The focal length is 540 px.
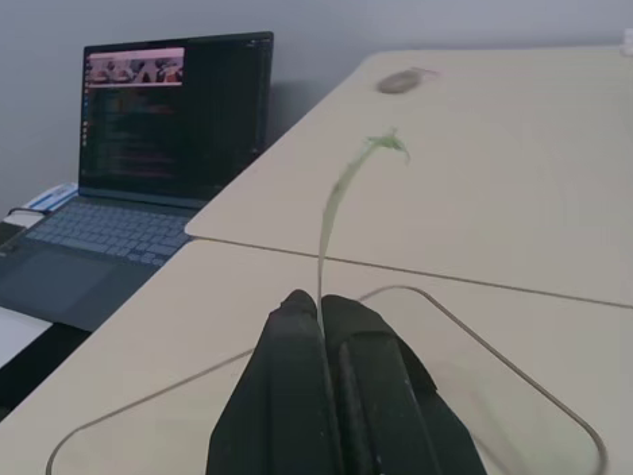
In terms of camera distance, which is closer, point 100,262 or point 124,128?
point 100,262

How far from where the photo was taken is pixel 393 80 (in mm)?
590

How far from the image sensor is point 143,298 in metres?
0.349

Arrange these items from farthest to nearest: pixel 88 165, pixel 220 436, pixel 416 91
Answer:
1. pixel 88 165
2. pixel 416 91
3. pixel 220 436

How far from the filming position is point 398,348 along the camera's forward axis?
74 millimetres

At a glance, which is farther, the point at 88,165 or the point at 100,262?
the point at 88,165

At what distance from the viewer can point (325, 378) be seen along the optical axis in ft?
0.224

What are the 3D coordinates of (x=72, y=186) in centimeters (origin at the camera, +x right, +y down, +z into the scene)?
(-46.7, -9.8, 98.8)

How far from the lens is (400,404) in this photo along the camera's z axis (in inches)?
2.55

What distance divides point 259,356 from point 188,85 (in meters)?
0.722

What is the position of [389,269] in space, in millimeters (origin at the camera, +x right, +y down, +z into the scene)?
(42, 19, 317)

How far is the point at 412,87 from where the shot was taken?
1.900ft

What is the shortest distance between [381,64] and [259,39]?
15.5 cm

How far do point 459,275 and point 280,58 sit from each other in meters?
0.492

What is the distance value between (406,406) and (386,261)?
0.854 feet

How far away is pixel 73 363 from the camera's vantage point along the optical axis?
0.298m

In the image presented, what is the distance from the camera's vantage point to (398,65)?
0.643 meters
